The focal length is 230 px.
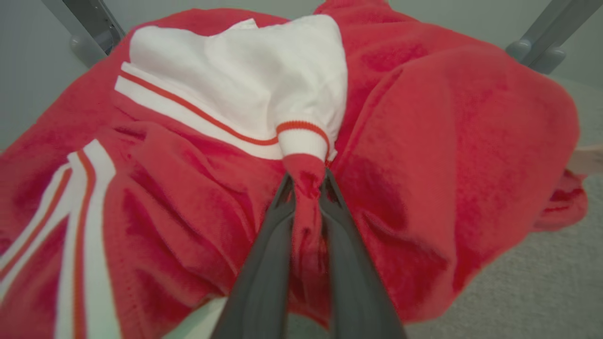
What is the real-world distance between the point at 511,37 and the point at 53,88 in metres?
0.813

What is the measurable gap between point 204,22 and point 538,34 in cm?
53.6

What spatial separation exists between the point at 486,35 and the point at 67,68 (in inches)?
29.83

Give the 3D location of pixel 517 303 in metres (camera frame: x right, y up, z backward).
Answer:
(0.098, -0.064, -0.098)

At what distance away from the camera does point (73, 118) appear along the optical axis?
13.4 centimetres

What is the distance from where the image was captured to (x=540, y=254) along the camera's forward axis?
0.107m

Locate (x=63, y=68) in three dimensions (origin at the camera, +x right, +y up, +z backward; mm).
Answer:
(-421, 166, -385)

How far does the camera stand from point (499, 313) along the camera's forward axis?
9.7 centimetres

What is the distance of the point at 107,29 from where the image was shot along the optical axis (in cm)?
57.1

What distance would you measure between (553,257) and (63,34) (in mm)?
652

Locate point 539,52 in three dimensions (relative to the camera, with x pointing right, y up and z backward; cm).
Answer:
(43.4, 20.0, -39.4)

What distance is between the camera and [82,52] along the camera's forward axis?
0.398 meters

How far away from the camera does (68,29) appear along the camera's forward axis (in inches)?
14.75

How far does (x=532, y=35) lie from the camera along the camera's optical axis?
376 millimetres

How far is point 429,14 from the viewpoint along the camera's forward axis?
0.396 meters

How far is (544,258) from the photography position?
0.106 meters
